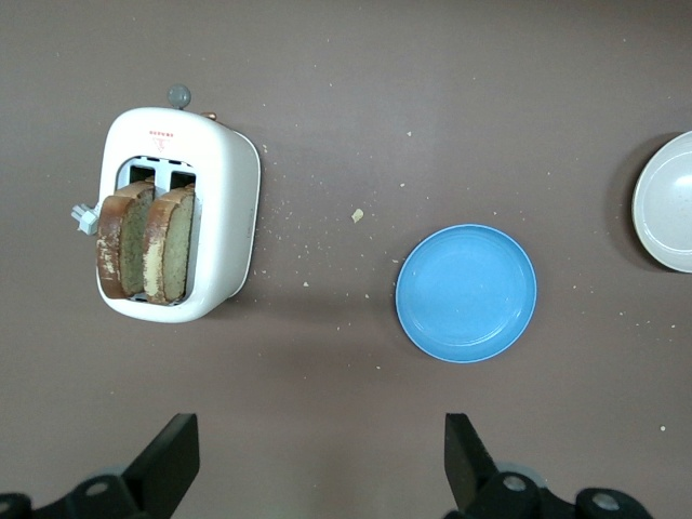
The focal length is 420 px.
dist the surface at (666, 234) to the surface at (151, 170) in centimeters?
Answer: 67.5
How far away does the surface at (666, 234) sit from the point where this was shot in centimeters?
Answer: 58.3
Compared with the surface at (358, 351), is the surface at (151, 170) closer to the camera?
Answer: Yes.
If I'm looking through this camera, how far away is the surface at (87, 357) in centimeters?
Answer: 61.4
